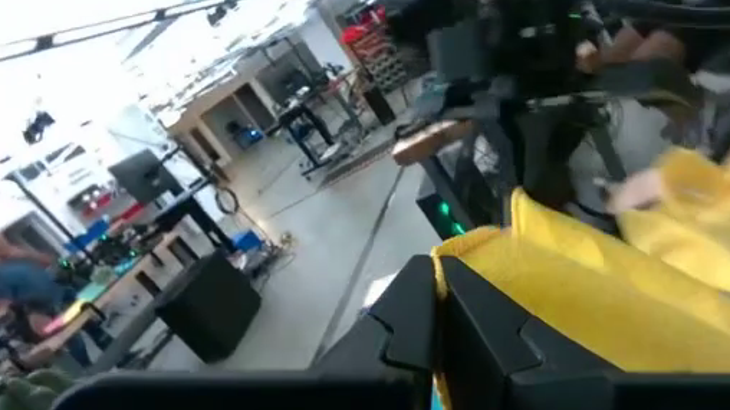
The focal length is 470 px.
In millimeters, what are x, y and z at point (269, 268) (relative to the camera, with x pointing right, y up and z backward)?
(-894, -595, -4489)

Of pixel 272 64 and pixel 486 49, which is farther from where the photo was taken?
pixel 272 64

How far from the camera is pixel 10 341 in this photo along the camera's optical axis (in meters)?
3.246

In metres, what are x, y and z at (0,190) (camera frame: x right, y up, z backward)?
(-3.192, 0.129, -4.298)

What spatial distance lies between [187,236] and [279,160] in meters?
1.868

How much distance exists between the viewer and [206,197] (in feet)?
15.518

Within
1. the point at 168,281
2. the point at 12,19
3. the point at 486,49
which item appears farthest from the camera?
the point at 12,19

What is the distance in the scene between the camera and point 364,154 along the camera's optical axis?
18.603ft

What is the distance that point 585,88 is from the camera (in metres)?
0.293

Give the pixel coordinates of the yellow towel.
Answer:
[490,243]

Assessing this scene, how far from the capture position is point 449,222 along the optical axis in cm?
212.9

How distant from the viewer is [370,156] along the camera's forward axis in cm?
553.0

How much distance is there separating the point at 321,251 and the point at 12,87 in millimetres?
3536

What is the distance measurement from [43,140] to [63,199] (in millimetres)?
684

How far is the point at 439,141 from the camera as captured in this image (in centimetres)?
170.1

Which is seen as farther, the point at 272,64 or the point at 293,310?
the point at 272,64

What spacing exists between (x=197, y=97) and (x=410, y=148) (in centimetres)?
452.5

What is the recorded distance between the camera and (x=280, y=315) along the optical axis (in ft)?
11.425
